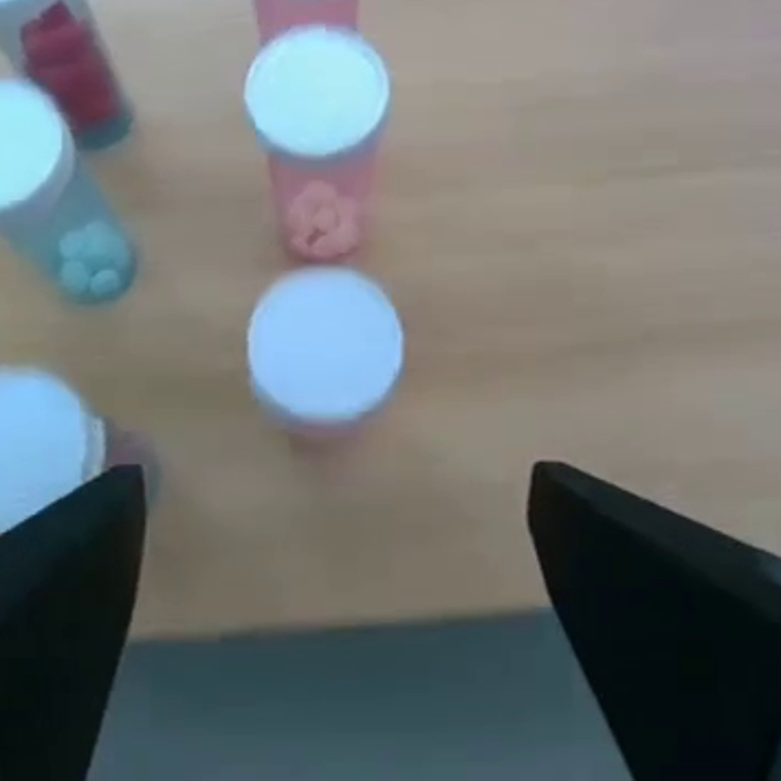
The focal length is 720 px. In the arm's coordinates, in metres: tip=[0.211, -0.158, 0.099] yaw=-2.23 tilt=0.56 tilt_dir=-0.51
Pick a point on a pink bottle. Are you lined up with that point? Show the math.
Pink bottle: at (326, 350)
Where the gripper would land: (357, 514)
Gap right in the picture ≈ -0.004 m
Gap up in the picture ≈ 0.028 m
Picture right, in the arm's axes = (cos(yaw), sin(yaw)) = (cos(-2.23), sin(-2.23)) = (-0.612, -0.790)
Picture up, in the arm's axes = (-sin(yaw), cos(yaw)) = (0.790, -0.612)
Move = gap right × picture right + gap up × picture up = -0.004 × (-0.612, -0.790) + 0.028 × (0.790, -0.612) = (0.025, -0.014) m
New position = tip + move = (0.211, -0.158) + (0.025, -0.014) = (0.236, -0.172) m
Distance to move = √(0.025² + (-0.014)²) = 0.029 m
Lined up (within 0.02 m)? 0.029 ≥ 0.02, so no
